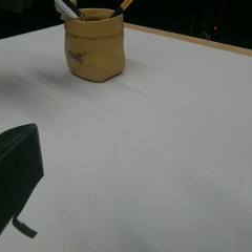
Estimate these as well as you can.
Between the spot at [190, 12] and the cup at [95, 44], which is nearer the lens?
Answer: the cup at [95, 44]
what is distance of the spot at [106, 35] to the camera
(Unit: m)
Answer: approx. 0.273 m
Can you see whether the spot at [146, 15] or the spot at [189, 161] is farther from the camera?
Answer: the spot at [146, 15]
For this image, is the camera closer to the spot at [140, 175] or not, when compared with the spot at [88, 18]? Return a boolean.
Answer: true
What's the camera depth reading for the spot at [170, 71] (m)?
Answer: approx. 0.327 m
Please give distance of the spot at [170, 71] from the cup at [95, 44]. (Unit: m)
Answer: approx. 0.115 m
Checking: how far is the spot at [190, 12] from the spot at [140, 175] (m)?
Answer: approx. 1.512 m
